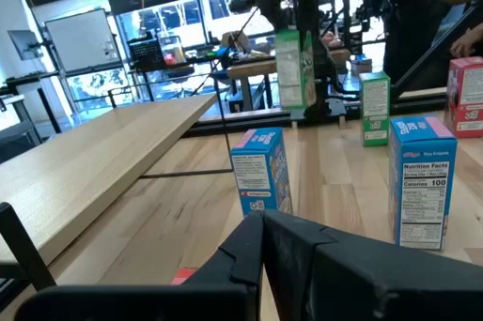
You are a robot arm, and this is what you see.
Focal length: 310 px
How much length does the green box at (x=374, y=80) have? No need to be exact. 13 cm
